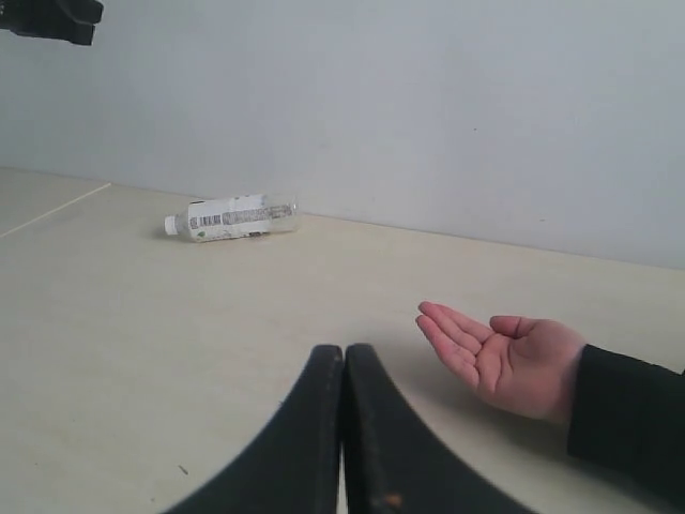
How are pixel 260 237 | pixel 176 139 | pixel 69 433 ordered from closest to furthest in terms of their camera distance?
pixel 69 433 → pixel 260 237 → pixel 176 139

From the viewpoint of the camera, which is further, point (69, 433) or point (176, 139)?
point (176, 139)

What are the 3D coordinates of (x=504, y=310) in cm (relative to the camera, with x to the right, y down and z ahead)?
(19.3, 8.7, 62.2)

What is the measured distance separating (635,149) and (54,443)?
2.273 feet

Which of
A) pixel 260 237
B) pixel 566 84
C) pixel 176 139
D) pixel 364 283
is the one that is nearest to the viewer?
pixel 566 84

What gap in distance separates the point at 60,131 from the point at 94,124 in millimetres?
118

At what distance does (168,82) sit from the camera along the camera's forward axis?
0.910 m

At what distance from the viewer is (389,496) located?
2.51 inches

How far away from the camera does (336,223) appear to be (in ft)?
2.824

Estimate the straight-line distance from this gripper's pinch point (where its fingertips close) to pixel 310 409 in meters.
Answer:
0.033

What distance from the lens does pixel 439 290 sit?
2.193 ft

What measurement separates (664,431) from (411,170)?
497mm

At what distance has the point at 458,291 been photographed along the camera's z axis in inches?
26.07

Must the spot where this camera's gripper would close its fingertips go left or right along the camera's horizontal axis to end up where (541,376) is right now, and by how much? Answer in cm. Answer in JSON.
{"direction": "right", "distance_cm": 15.0}

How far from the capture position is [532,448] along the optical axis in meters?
0.451

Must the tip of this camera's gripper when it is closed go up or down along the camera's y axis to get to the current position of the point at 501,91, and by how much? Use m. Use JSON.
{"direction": "up", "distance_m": 0.212}

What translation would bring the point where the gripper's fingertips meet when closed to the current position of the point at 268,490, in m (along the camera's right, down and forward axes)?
(-0.008, -0.001, -0.055)

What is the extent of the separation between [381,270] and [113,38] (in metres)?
0.624

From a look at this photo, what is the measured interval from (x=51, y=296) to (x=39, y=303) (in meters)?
0.019

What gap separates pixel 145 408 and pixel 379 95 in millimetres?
491

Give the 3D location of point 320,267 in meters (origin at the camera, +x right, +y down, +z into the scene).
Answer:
(-0.028, 0.044, 0.744)

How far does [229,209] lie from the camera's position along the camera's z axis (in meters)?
0.824

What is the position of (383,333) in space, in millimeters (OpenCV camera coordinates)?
(49, 111, 602)

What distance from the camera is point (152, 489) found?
0.451 m

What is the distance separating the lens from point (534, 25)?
0.606m

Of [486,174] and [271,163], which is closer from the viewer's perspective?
[486,174]

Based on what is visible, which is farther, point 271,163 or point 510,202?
point 271,163
